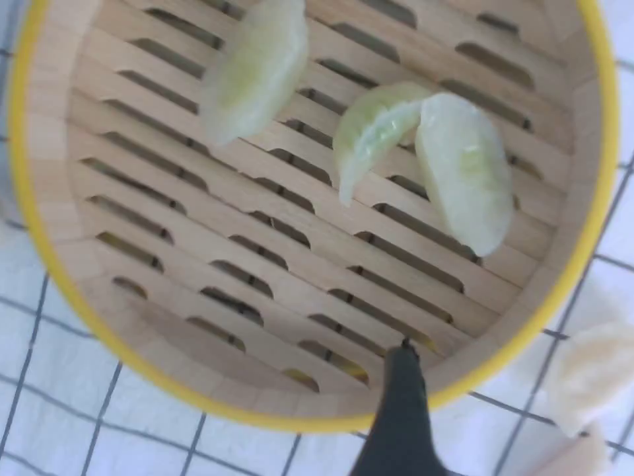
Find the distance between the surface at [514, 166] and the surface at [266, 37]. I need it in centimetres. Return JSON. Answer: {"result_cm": 11.1}
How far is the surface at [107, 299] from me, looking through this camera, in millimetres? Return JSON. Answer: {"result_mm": 251}
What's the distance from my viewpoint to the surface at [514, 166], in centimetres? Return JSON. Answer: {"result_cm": 24.6}
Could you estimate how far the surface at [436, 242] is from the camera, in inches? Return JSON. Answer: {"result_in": 10.0}
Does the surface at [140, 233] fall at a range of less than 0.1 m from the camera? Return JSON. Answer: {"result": false}
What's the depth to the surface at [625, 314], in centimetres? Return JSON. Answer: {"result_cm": 27.4}
